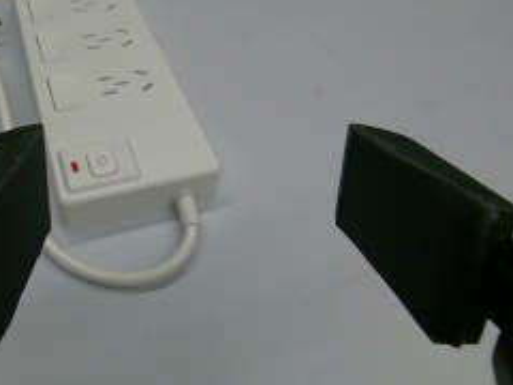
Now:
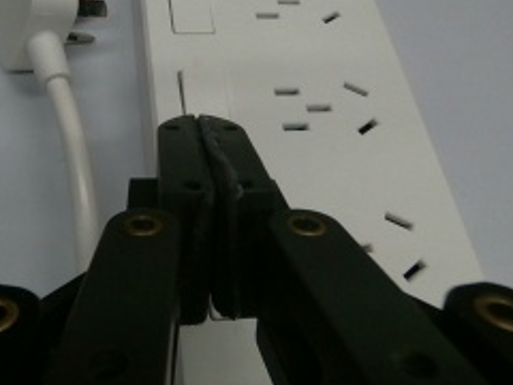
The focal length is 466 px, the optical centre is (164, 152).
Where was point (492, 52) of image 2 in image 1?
[211, 18]
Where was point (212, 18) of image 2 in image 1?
[52, 14]
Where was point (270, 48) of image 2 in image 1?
[80, 21]
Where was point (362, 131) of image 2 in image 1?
[126, 46]
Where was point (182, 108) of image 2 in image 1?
[39, 48]
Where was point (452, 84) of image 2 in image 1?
[189, 34]
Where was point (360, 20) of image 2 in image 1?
[125, 6]
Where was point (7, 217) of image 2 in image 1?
out of view
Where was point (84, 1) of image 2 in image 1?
out of view
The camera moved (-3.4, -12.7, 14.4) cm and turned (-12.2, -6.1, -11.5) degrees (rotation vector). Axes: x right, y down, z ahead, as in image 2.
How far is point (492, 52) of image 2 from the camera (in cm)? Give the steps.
Match in image 1: (211, 18)
Lens distortion: small
Corrected for the turn = (211, 18) rotated by (12.2, 6.1, 11.5) degrees = (308, -83)
Shift in x = 308 - 492 = -184 px
Pixels from centre = 308 - 164 = 144 px
Depth = (focal length · move right - pixels from centre · move ahead) / shift = (466 · (-3.4) - 144 · 14.4) / (-184) = (-1584.4 - 2073.6) / (-184) = -3658 / (-184) = 19.9 cm
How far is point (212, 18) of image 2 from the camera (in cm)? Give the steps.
Match in image 1: (52, 14)
Lens distortion: small
Corrected for the turn = (52, 14) rotated by (12.2, 6.1, 11.5) degrees = (137, -116)
Shift in y = -116 - 18 = -134 px
Pixels from centre = -116 - 152 = -268 px
Depth = (focal length · move down - pixels from centre · move ahead) / shift = (466 · (-12.7) - (-268) · 14.4) / (-134) = (-5918.2 - (-3859.2)) / (-134) = -2059 / (-134) = 15.4 cm
